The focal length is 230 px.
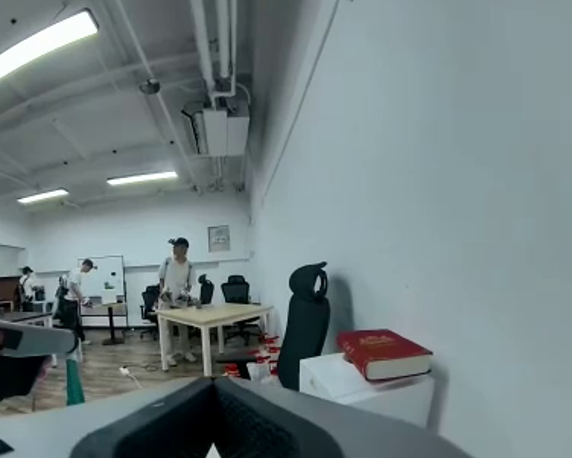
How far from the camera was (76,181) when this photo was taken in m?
3.570

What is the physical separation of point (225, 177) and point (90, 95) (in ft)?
10.053

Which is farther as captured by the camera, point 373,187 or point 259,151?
point 259,151

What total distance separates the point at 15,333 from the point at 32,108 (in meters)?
3.816

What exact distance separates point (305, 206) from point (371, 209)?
75.6 cm

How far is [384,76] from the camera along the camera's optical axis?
70.7cm

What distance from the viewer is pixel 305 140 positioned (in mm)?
1519

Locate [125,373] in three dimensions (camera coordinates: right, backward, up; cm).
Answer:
(-180.3, -190.1, -170.9)

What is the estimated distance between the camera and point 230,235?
505.3 cm

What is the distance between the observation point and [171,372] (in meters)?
2.172

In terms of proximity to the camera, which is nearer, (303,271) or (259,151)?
(303,271)

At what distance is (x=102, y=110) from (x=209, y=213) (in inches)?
119.82

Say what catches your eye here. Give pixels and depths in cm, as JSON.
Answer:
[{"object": "pouch", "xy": [73, 382], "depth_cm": 13.4}]

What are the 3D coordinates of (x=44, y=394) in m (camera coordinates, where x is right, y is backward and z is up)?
(-2.239, -1.039, -1.609)

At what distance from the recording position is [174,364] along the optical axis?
240.2 centimetres

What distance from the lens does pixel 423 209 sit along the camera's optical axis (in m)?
0.628

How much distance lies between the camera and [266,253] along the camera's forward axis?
10.383 feet

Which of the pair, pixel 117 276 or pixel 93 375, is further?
pixel 117 276
